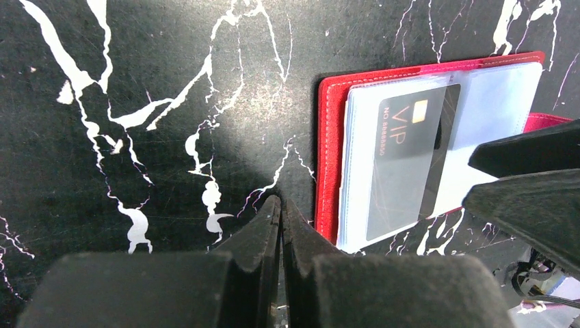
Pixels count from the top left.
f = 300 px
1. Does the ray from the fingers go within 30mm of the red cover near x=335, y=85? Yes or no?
No.
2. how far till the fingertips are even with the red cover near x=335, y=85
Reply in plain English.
That'd be 30mm.
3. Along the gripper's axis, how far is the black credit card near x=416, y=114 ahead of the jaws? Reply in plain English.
32mm in the pointing direction.
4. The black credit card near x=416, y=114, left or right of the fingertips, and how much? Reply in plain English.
Best guess: 68mm right.
